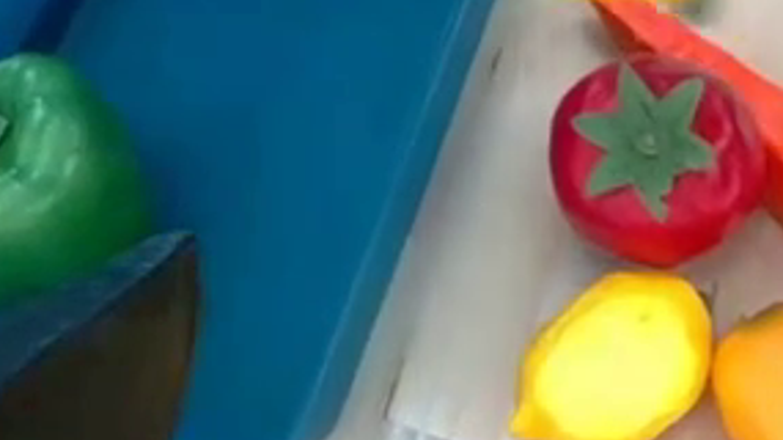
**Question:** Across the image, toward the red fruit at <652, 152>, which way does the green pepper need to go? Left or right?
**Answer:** right

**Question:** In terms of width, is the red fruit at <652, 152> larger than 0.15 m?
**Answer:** no

